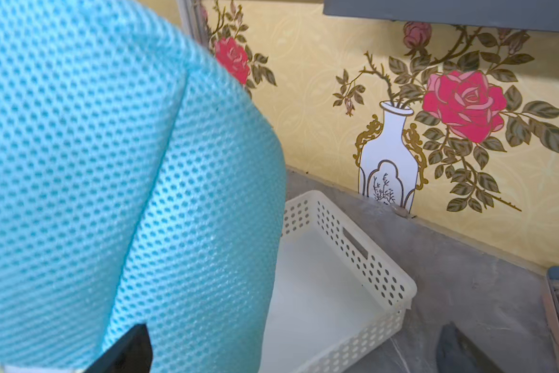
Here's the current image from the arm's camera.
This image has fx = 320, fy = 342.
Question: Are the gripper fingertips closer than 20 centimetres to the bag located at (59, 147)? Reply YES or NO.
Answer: YES

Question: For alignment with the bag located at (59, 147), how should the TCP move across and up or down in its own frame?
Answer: left by 7.3 centimetres; up by 4.5 centimetres

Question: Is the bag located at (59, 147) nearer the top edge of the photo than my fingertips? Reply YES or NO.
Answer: YES

